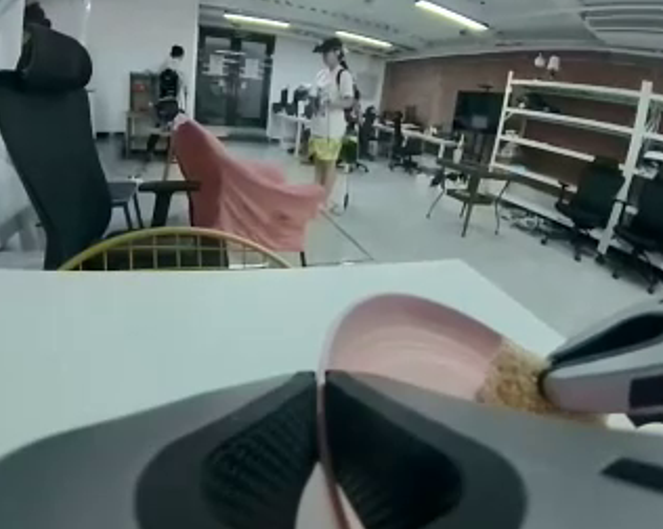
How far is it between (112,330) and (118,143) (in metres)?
5.202

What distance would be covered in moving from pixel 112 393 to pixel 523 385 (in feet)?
0.946

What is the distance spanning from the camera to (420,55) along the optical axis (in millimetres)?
4996

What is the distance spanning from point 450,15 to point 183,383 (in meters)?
4.857

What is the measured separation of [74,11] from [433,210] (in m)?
5.584

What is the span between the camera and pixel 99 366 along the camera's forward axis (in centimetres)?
22.3

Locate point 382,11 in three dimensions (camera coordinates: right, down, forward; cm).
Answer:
(91.0, -423.7, 429.3)

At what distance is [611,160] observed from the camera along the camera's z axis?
2.804 metres

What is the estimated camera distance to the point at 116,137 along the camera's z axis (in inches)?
158.48

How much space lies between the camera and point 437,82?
5.016 m

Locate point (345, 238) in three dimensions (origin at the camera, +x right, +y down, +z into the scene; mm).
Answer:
(113, -214, 2601)

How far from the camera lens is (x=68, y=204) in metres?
0.710

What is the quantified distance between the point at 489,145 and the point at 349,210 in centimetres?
308.6

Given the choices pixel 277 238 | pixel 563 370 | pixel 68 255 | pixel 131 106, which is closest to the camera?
pixel 563 370

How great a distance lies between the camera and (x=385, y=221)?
10.059ft

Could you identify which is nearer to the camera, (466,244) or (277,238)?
(277,238)

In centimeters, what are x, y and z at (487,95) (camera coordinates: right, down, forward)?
(260.1, -269.8, 442.0)

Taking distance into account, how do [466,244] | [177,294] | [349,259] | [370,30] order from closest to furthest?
[177,294]
[349,259]
[466,244]
[370,30]

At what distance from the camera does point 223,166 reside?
1219 mm

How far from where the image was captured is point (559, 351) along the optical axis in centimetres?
19.9

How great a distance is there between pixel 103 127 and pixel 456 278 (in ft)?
17.555

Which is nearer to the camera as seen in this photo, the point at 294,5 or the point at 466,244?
the point at 466,244

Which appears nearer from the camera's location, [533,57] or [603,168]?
[603,168]
